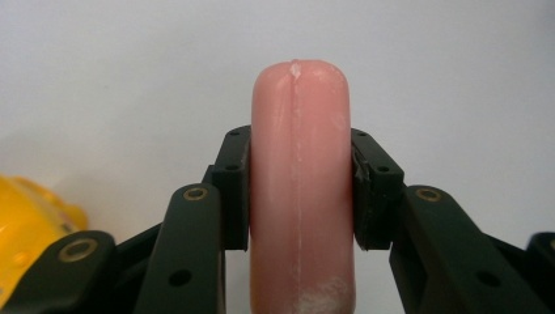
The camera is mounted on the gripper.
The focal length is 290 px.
Looking at this photo, what's the depth of the point at (x=482, y=164)? approx. 21.5 centimetres
The point at (x=348, y=71) vs the point at (x=162, y=175), which is nearer the lens? the point at (x=162, y=175)
Need the closer of the point at (x=220, y=26) and the point at (x=17, y=151) to the camera. the point at (x=17, y=151)
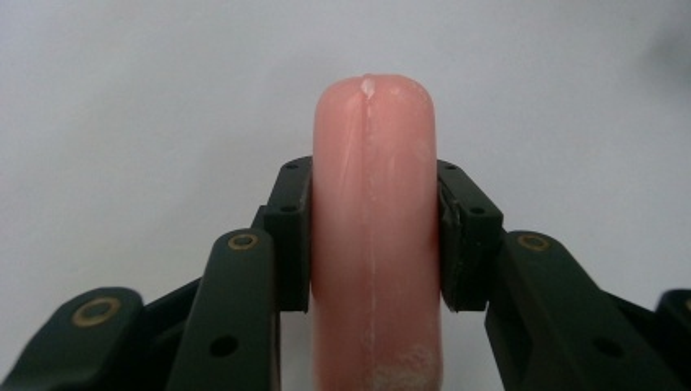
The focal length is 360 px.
Looking at this photo, what's the depth of the point at (x=277, y=113)? approx. 13.8 centimetres
The point at (x=439, y=54) vs the point at (x=193, y=254), which is nearer the lens? the point at (x=193, y=254)
Need the closer of the point at (x=571, y=109) and the point at (x=385, y=171) to the camera. the point at (x=385, y=171)
